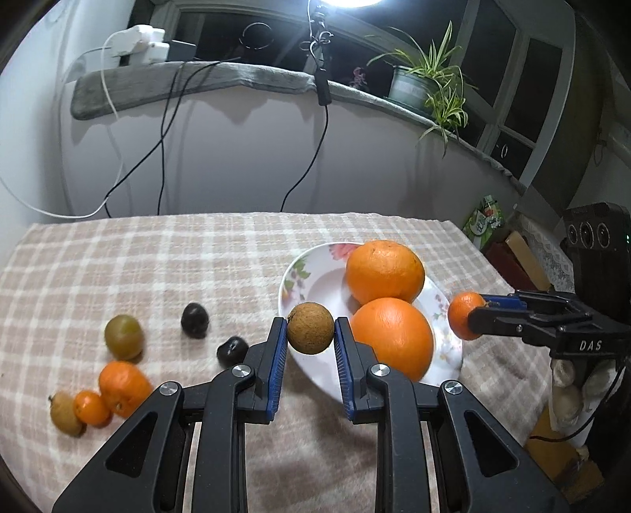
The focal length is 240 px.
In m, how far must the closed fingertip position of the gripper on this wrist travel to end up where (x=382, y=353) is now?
0.046

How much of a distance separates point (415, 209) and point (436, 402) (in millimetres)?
676

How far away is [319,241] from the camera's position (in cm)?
30.3

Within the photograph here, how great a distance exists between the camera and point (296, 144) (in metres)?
0.417

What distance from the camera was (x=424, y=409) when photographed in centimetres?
6.3

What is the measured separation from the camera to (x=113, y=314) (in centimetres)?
15.3

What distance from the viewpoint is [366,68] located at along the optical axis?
35.05 inches

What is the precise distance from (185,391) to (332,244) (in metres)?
0.200

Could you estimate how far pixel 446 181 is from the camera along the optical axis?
0.611 metres

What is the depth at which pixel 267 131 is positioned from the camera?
38.1cm

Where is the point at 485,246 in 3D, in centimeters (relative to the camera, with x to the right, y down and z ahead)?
(64.6, -5.9, 72.5)

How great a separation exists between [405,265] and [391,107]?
1.311 ft

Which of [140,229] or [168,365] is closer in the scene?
[168,365]

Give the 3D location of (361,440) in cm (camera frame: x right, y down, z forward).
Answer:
(3.6, 12.6, 13.5)

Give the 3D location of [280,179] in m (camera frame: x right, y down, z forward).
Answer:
(-0.059, -0.165, 0.460)

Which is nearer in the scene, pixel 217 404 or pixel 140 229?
pixel 217 404

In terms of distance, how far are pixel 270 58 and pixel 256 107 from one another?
6.07 inches

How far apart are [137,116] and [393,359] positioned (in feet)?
1.538

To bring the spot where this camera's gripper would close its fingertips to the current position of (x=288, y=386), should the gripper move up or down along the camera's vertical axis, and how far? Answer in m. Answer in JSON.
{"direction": "down", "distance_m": 0.056}

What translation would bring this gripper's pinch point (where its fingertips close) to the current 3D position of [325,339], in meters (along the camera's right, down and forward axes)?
(0.007, 0.002, -0.019)

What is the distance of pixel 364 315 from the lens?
15.5cm

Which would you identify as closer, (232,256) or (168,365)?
(168,365)

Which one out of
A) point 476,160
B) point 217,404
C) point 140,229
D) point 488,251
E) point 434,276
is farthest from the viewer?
point 488,251

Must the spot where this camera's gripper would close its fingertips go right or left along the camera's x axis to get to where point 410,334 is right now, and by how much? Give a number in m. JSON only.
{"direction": "right", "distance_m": 0.062}

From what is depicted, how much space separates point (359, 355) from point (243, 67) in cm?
41.1

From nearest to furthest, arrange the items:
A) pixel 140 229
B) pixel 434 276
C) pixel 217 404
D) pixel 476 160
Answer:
pixel 217 404 → pixel 140 229 → pixel 434 276 → pixel 476 160

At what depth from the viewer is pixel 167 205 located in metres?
0.408
